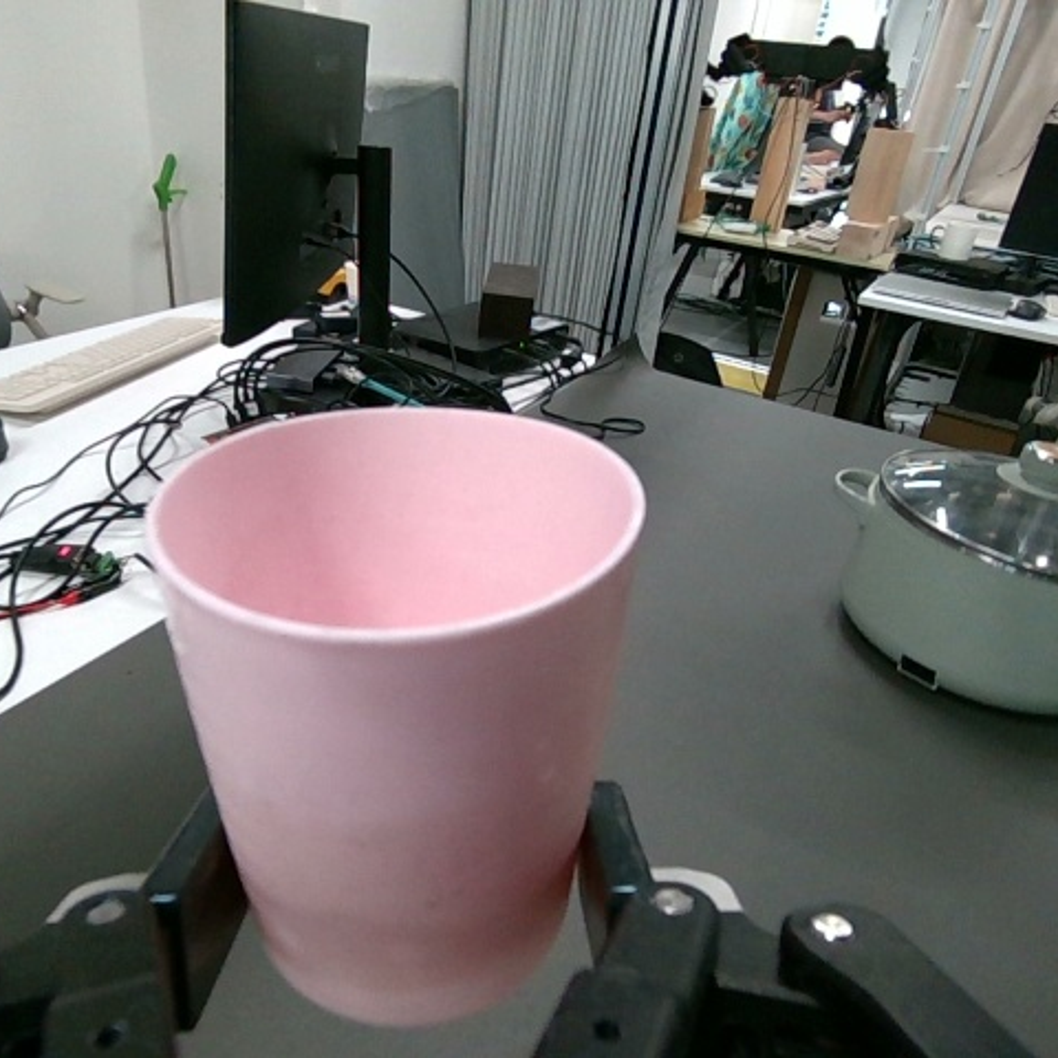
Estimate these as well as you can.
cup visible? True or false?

true

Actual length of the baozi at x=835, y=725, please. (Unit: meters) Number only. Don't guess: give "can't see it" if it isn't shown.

can't see it

